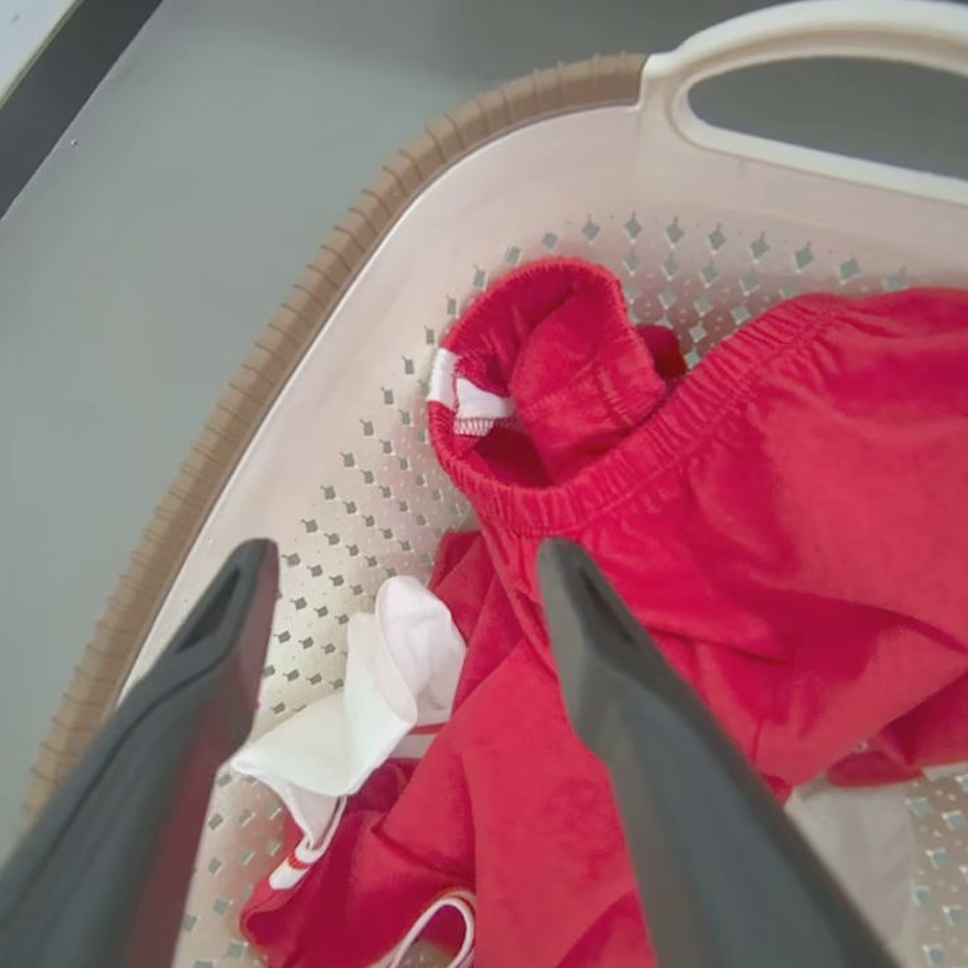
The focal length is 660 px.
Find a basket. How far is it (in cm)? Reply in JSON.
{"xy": [317, 308], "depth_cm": 19.5}
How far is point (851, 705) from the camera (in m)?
0.175
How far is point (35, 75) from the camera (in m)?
0.470
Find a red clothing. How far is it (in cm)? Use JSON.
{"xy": [839, 510], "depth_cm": 17.8}
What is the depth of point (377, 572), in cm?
27.5
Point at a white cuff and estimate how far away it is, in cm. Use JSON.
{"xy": [370, 698], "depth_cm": 24.1}
